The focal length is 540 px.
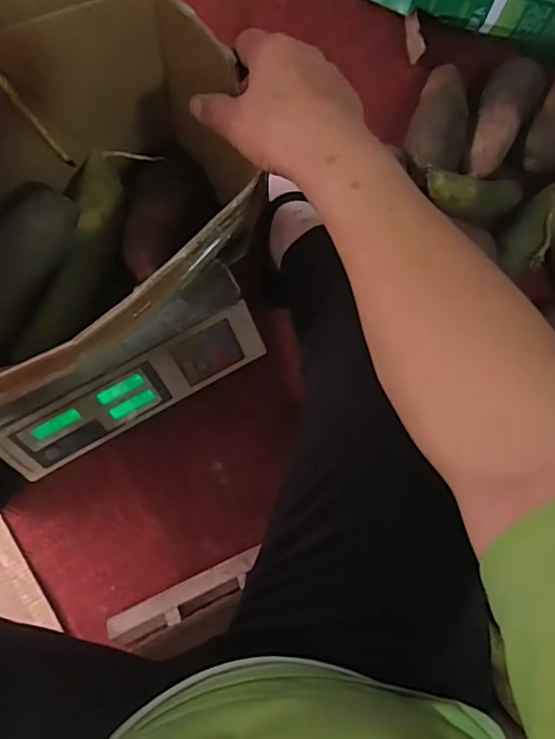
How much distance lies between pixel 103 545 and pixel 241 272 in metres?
0.393

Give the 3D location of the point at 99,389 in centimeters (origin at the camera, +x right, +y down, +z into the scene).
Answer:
(-20.6, 2.3, 61.6)

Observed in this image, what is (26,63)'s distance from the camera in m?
0.361

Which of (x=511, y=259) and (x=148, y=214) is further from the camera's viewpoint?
(x=511, y=259)

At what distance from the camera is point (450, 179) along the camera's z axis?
0.641m

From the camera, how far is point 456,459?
24.3 cm

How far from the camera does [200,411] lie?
2.282 ft

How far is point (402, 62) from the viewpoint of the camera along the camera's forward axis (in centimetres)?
73.7

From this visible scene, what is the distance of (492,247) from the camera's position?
2.304 ft

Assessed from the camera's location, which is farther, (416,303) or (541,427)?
(416,303)

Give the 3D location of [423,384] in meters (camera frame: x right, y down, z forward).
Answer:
(0.066, 0.007, 0.244)

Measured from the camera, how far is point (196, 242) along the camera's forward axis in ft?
1.085

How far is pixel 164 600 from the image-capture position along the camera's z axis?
693mm

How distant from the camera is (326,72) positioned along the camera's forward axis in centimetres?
30.3

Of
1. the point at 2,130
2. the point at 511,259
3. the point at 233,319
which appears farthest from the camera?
the point at 511,259

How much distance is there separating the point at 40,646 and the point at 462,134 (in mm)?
744

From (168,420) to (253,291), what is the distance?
20.0 centimetres

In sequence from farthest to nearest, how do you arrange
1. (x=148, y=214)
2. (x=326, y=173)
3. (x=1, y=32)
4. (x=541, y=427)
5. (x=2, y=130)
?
1. (x=148, y=214)
2. (x=2, y=130)
3. (x=1, y=32)
4. (x=326, y=173)
5. (x=541, y=427)

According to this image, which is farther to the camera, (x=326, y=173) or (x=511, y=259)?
(x=511, y=259)

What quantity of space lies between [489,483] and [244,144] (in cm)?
22.0

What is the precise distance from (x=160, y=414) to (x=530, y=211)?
21.77 inches

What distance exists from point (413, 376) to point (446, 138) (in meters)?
0.547

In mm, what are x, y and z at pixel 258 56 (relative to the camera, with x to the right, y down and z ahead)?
(-11, -174, 299)
